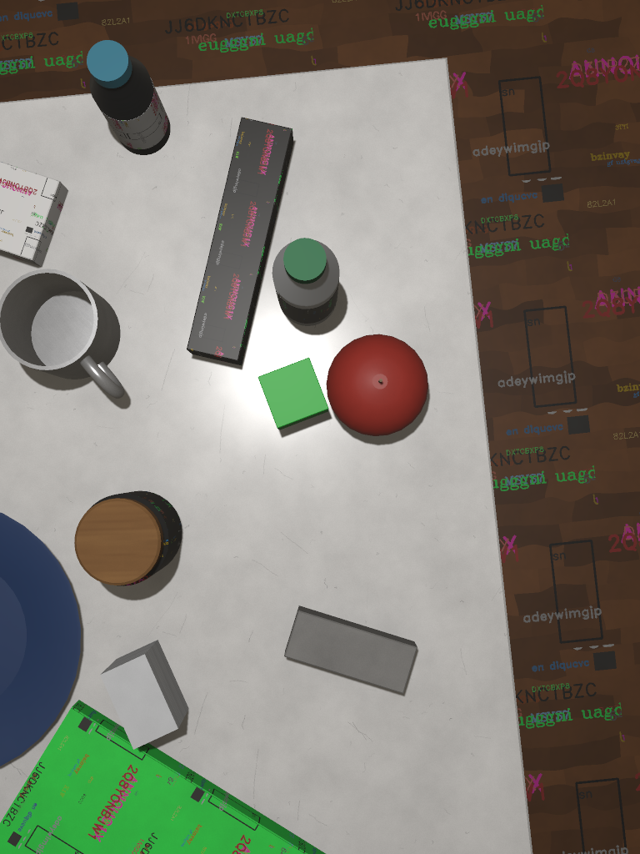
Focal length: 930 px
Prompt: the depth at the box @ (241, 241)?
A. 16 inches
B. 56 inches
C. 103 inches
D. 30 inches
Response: D

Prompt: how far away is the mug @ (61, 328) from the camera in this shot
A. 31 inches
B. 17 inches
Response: A

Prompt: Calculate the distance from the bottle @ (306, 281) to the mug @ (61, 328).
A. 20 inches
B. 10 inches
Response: B

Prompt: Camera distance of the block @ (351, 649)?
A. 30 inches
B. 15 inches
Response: A

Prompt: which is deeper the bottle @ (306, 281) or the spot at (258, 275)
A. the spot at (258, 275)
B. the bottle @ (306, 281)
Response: A

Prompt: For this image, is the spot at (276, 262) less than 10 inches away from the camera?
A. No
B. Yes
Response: A

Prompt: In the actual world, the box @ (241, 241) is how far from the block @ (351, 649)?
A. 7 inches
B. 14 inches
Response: B

